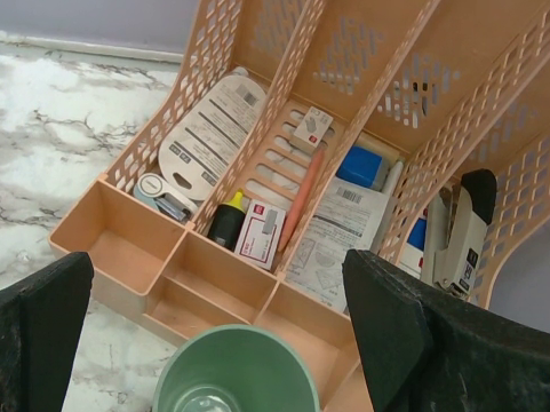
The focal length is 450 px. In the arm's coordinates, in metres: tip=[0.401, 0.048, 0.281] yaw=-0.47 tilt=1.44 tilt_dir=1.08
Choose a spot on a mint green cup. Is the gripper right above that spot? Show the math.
Mint green cup: at (237, 402)
Where the gripper would land: (188, 344)
Offset right in the picture ≈ 0.048 m
Offset up in the picture ≈ -0.011 m
Picture right, in the arm's axes = (cos(yaw), sin(yaw)) = (cos(-0.47), sin(-0.47)) = (0.892, -0.453)
Picture up, in the arm's axes = (-sin(yaw), cos(yaw)) = (0.453, 0.892)
Move = offset right × picture right + offset up × picture up = 0.048 × (0.892, -0.453) + (-0.011) × (0.453, 0.892) = (0.038, -0.032) m
Target = tip + move = (0.401, 0.048) + (0.038, -0.032) = (0.439, 0.016) m
Distance to move = √(0.038² + (-0.032)²) = 0.050 m
Lined up (within 0.02 m)? 0.050 ≥ 0.02, so no
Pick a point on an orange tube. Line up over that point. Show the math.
Orange tube: at (318, 158)
Where the gripper would land: (188, 344)
Offset right in the picture ≈ 0.146 m
Offset up in the picture ≈ 0.242 m
Picture right, in the arm's axes = (cos(yaw), sin(yaw)) = (cos(-0.47), sin(-0.47)) = (0.892, -0.453)
Picture up, in the arm's axes = (-sin(yaw), cos(yaw)) = (0.453, 0.892)
Move = offset right × picture right + offset up × picture up = 0.146 × (0.892, -0.453) + 0.242 × (0.453, 0.892) = (0.240, 0.150) m
Target = tip + move = (0.401, 0.048) + (0.240, 0.150) = (0.641, 0.198) m
Distance to move = √(0.240² + 0.150²) = 0.283 m
Lined up to begin with (within 0.02 m)? 0.283 ≥ 0.02, so no
